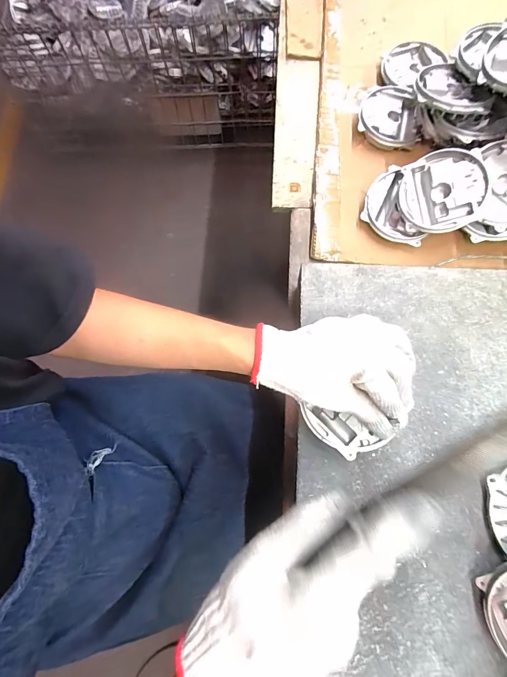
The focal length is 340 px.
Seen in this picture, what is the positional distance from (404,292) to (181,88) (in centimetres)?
125.2

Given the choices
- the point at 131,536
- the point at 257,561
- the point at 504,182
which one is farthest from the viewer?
the point at 504,182

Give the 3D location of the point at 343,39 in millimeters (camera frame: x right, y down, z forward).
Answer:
(164, -544, 610)

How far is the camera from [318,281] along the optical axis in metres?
0.413

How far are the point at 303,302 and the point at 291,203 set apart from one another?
0.688ft

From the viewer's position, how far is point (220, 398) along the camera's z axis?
0.526 metres

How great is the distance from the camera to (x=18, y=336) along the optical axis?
0.941ft

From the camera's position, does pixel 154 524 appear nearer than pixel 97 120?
Yes

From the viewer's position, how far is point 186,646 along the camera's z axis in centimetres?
22.1

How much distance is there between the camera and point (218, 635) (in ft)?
0.688

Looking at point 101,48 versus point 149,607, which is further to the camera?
point 101,48

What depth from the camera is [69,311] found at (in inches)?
11.87

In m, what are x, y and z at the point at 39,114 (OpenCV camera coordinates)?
(-0.839, -0.874, 1.312)

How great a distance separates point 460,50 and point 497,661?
72.8cm

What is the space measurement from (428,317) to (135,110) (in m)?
1.395

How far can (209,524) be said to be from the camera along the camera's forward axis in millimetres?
440

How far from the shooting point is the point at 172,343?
0.326 m

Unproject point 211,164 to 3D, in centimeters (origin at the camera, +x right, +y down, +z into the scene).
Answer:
(-17.8, -72.9, 140.6)

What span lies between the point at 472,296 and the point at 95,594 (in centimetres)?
56.3

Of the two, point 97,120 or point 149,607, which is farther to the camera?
point 97,120

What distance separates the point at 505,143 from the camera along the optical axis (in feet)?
1.459

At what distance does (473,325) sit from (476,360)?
4.2 centimetres

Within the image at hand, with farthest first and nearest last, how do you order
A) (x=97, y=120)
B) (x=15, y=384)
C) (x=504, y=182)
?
(x=97, y=120) → (x=504, y=182) → (x=15, y=384)
